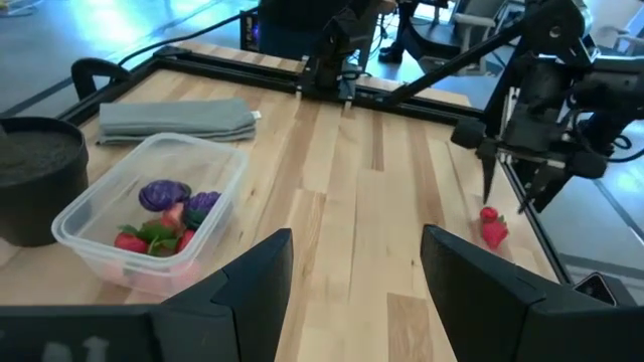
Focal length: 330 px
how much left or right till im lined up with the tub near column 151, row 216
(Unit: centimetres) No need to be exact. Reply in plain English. Centering the tool tip on the tub near column 151, row 216 calls for a sideways translation of 21 cm to the left.
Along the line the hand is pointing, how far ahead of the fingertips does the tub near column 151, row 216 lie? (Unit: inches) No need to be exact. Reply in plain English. The forward distance from the fingertips along the gripper's pointing direction to the tub near column 151, row 216 is 9 in.
